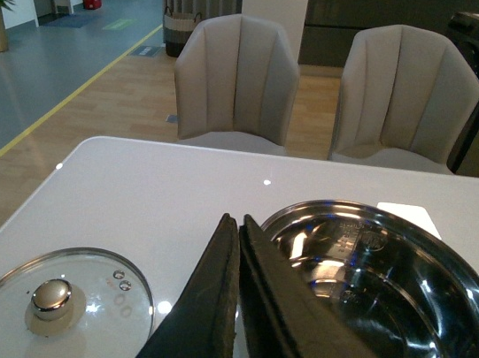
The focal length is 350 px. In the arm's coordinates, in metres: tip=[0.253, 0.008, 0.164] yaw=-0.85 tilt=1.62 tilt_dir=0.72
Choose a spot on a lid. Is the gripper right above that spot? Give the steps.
Lid: at (77, 300)
Where the gripper would land: (234, 225)
Gap right in the picture ≈ -0.156 m
Gap up in the picture ≈ 0.218 m (measured parallel to the ground, though from here the point appears below the landing spot)
Picture right, in the arm's axes = (cos(yaw), sin(yaw)) = (cos(-0.85), sin(-0.85)) = (0.660, -0.751)
Picture up, in the arm's axes = (-sin(yaw), cos(yaw)) = (0.751, 0.660)
Move = gap right × picture right + gap up × picture up = -0.156 × (0.660, -0.751) + 0.218 × (0.751, 0.660) = (0.061, 0.261) m
Goal = tip + move = (0.253, 0.008) + (0.061, 0.261) = (0.314, 0.269) m
Distance to move = √(0.061² + 0.261²) = 0.268 m
Lined up (within 0.02 m)? 0.268 ≥ 0.02, so no
